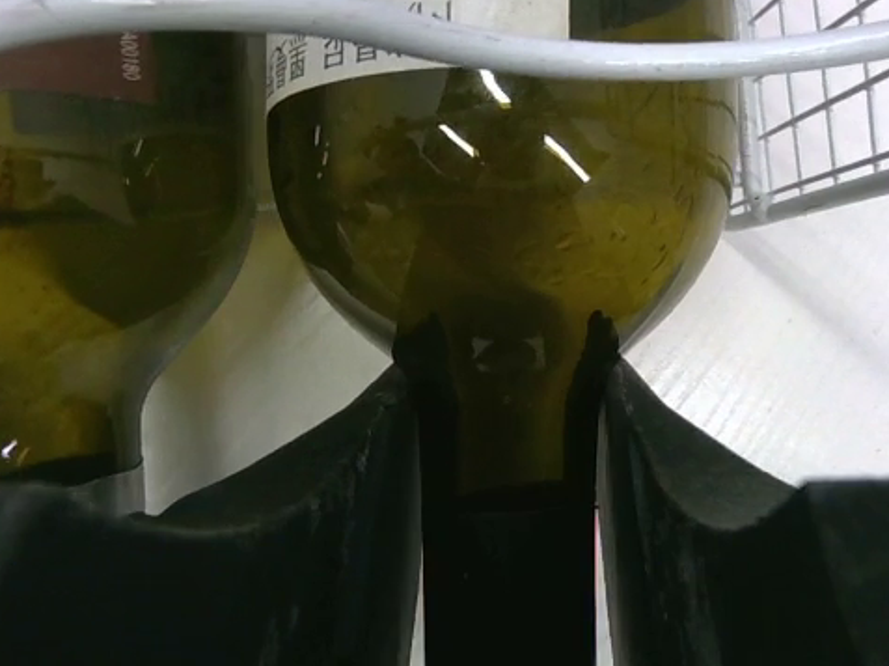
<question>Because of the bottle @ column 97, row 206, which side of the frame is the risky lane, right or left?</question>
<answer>Left.</answer>
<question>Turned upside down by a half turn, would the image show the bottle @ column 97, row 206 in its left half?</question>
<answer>No.</answer>
